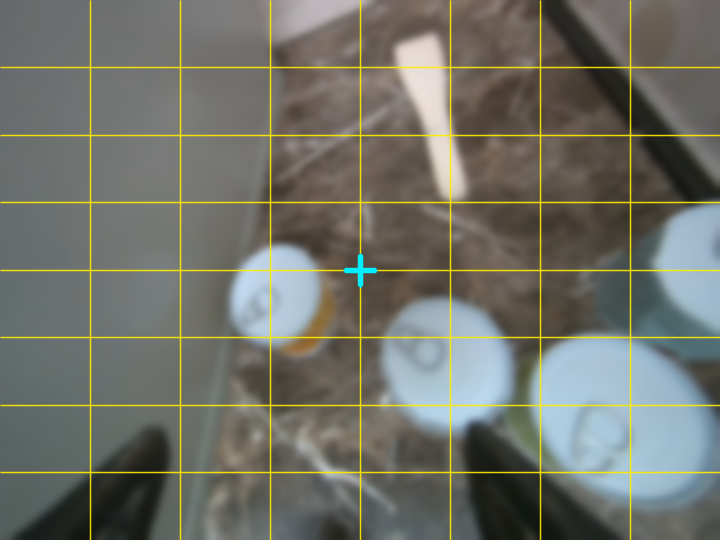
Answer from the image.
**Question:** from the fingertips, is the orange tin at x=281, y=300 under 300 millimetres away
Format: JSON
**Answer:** {"value": true}

